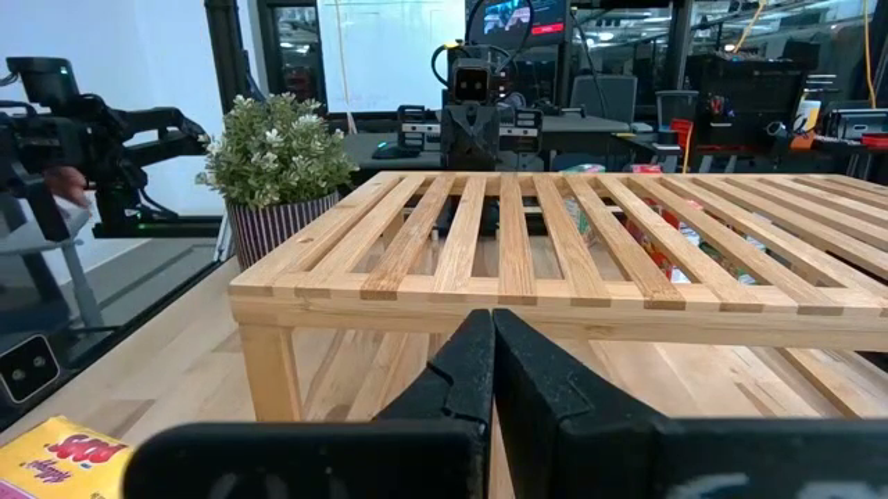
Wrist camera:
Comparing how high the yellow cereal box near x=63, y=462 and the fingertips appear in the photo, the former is lower.
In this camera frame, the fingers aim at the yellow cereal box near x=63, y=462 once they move down.
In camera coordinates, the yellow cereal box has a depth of 5.9in.
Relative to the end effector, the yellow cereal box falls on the left.
